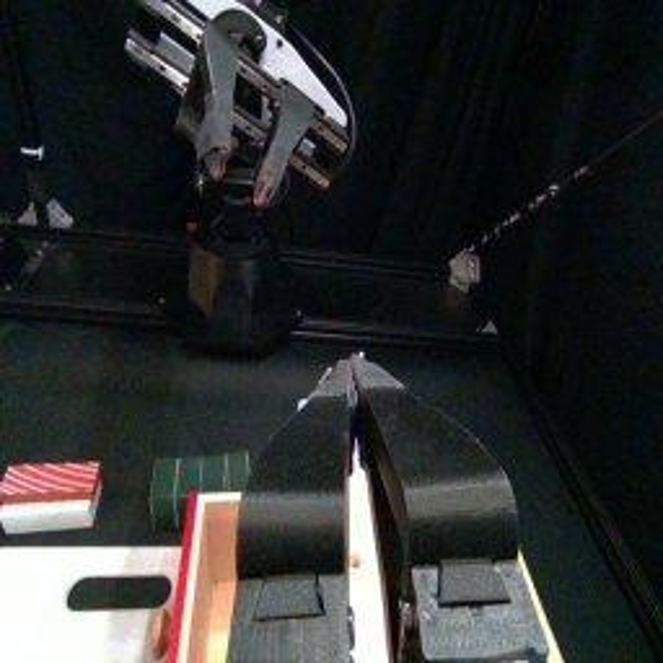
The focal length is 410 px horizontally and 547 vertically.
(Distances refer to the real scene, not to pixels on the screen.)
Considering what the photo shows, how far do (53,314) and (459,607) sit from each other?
26.55 inches

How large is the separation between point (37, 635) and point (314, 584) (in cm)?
37.1

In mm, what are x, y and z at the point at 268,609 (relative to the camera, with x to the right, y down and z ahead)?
(-11, 35, 68)

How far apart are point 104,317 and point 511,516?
25.45 inches

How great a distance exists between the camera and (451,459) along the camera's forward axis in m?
0.08

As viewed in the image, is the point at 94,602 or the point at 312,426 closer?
the point at 312,426

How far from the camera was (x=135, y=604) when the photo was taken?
34.6 centimetres

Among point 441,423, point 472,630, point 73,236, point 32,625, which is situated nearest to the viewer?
point 472,630

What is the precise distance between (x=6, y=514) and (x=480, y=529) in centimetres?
44.9

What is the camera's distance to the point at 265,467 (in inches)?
3.20

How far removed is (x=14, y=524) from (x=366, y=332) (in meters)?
0.48

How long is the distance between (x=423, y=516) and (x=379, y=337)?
1.993 feet

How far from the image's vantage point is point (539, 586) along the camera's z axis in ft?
1.41

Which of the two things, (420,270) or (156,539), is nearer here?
(156,539)

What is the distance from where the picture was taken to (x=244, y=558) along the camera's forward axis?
7.0 cm

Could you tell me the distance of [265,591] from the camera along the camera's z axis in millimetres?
70

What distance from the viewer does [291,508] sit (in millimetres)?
72

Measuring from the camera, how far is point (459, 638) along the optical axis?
2.52 inches

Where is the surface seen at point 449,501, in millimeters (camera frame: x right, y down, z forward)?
(21, 23, 72)

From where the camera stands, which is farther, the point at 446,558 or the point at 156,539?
the point at 156,539

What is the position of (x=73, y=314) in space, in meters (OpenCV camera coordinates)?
(-0.381, -0.016, 0.591)

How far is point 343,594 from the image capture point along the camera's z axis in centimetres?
7.0

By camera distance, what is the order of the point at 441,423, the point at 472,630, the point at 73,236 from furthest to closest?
1. the point at 73,236
2. the point at 441,423
3. the point at 472,630
